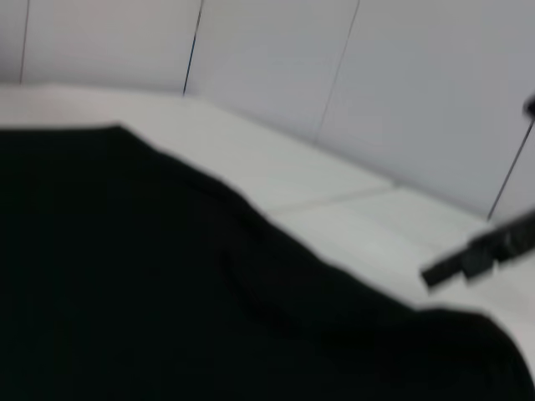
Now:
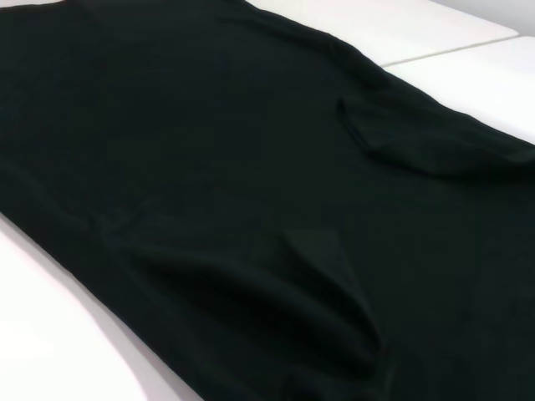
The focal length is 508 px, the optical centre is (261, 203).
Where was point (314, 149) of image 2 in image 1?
[194, 306]
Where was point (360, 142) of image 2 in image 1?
[242, 298]
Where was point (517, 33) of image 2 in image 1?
[391, 183]
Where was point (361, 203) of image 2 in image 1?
[236, 372]
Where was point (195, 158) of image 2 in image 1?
[60, 318]
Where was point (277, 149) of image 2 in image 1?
[154, 306]
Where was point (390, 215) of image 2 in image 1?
[265, 387]
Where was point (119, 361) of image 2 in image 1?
out of view
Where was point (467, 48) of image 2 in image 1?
[348, 196]
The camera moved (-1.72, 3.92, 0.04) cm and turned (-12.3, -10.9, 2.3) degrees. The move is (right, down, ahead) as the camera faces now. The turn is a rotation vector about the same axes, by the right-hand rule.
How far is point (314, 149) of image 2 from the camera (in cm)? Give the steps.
Same point in image 1: (194, 306)
Lens distortion: small
Without the rotation = (194, 306) rotated by (12.3, 10.9, -2.3) degrees = (294, 196)
Parallax in y = 196 − 149 = 47 px
Pixels from centre = 196 − 203 = -7 px
Depth = (focal length × move down − pixels from centre × move ahead) ÷ parallax = (508 × 3.92 − (-7) × 0.04) ÷ 47 = (1991.36 − (-0.28)) ÷ 47 = 1991.64 ÷ 47 = 42.4 cm
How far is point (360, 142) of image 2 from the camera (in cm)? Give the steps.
Same point in image 1: (242, 298)
Lens distortion: small
Without the rotation = (242, 298) rotated by (12.3, 10.9, -2.3) degrees = (341, 187)
Parallax in y = 187 − 142 = 45 px
Pixels from centre = 187 − 203 = -16 px
Depth = (focal length × move down − pixels from centre × move ahead) ÷ parallax = (508 × 3.92 − (-16) × 0.04) ÷ 45 = (1991.36 − (-0.64)) ÷ 45 = 1992 ÷ 45 = 44.3 cm
